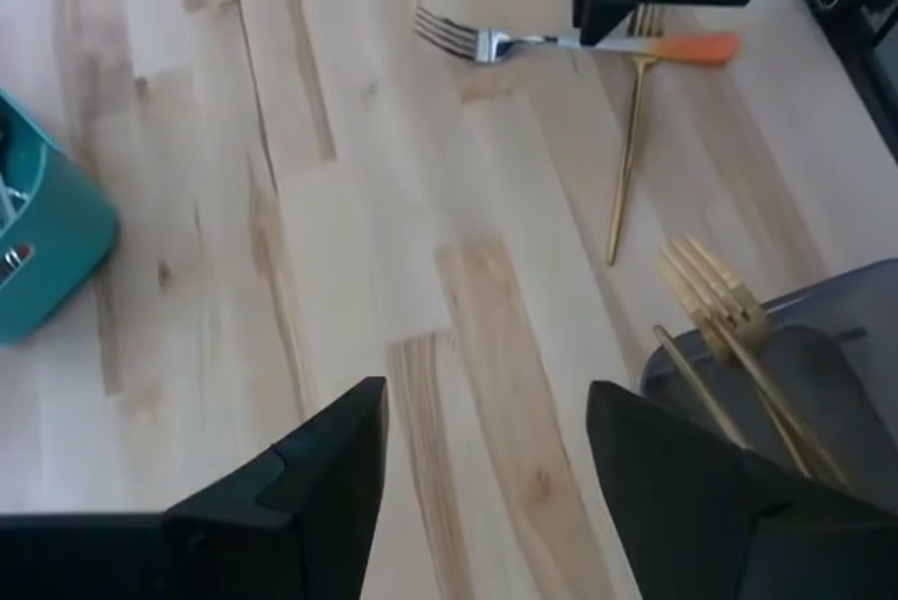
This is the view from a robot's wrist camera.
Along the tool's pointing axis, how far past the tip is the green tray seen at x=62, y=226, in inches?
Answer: 8.0 inches.
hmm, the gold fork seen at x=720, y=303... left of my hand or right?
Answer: Right.
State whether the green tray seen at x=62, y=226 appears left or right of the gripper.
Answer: Left.
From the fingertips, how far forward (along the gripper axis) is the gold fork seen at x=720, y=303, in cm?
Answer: 11.5 centimetres.
